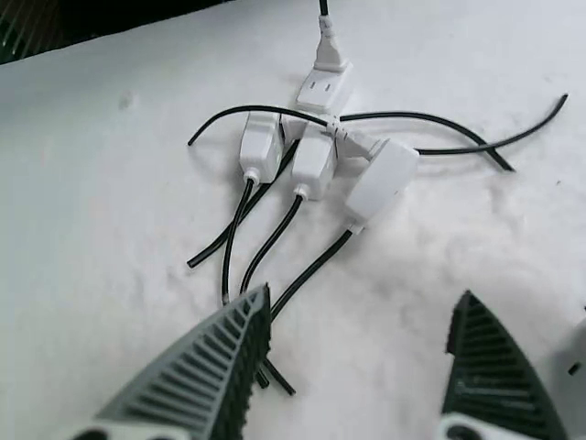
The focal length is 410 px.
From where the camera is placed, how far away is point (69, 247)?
284 mm

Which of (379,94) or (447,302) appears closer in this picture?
(447,302)

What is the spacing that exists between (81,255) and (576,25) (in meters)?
0.389

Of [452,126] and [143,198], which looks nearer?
[452,126]

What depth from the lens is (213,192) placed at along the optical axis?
284 millimetres

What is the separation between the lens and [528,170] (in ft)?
0.801

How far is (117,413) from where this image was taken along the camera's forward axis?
76 millimetres

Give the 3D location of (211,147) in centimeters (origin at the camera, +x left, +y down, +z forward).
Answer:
(6.2, -5.4, 30.9)

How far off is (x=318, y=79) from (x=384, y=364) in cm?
19.6

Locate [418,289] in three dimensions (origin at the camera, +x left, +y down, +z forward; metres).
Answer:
(-0.066, 0.037, 0.219)

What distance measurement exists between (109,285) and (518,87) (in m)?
0.299

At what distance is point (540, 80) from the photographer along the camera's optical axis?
0.919 feet

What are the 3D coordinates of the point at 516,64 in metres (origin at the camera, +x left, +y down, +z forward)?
(-0.157, -0.109, 0.292)

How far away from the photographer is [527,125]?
262 millimetres

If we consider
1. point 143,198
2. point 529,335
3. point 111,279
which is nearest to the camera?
point 529,335

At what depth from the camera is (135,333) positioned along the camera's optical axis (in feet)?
0.786

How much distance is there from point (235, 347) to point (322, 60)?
9.62 inches

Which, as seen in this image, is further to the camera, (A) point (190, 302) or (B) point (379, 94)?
(B) point (379, 94)

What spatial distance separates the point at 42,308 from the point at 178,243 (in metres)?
0.093

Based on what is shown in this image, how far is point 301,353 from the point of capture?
214 millimetres

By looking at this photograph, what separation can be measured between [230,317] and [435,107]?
0.238 meters

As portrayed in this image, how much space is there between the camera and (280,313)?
0.748 ft

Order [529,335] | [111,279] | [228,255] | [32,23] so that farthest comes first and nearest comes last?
[32,23], [111,279], [228,255], [529,335]
